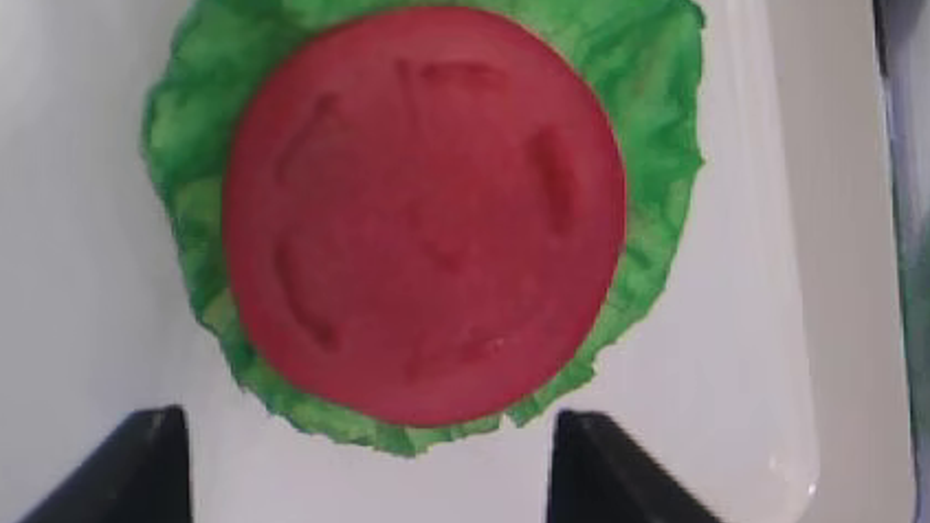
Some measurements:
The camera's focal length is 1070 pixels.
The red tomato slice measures 79 mm across.
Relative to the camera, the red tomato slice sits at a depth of 198 mm.
